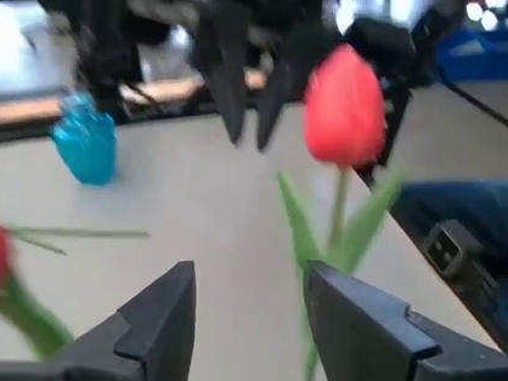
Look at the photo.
Question: Determine the displacement, expressed in the gripper frame, that brings the fingertips to the green stem seen at (46, 334). Answer in centimetres.
Answer: 6.5 left; 2.4 down; 1.1 forward

